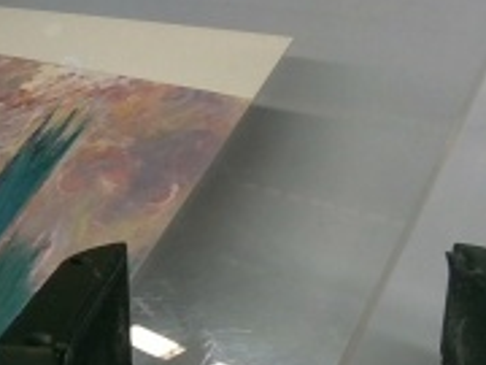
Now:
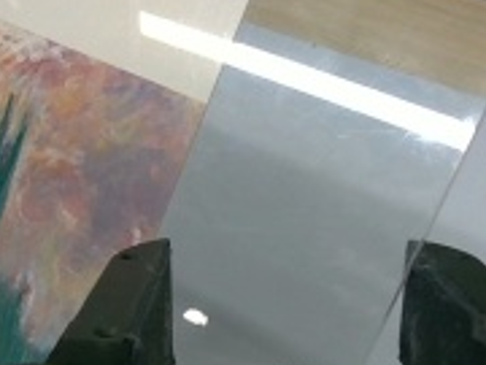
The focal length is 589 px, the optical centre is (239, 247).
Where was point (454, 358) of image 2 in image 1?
on the gripper
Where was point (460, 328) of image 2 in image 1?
on the gripper
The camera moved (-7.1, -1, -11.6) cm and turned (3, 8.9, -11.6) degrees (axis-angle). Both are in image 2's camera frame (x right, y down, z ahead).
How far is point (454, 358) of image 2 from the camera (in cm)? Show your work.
Match in image 1: it moves with the camera, so can't triangulate
Depth by eye ≈ 8.0 cm
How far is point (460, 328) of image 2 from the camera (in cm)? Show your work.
Match in image 1: it moves with the camera, so can't triangulate
Depth by eye ≈ 8.0 cm
